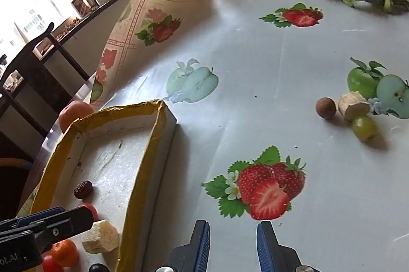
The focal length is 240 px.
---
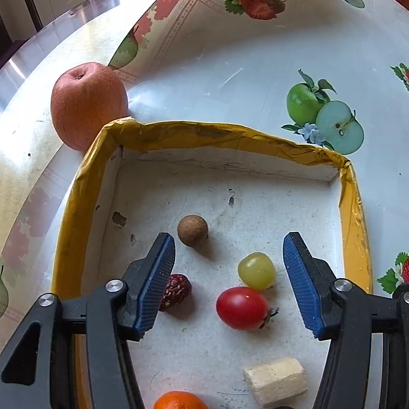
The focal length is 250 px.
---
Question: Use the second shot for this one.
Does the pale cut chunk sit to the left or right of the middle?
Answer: right

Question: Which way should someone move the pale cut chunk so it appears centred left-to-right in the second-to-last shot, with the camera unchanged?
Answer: right

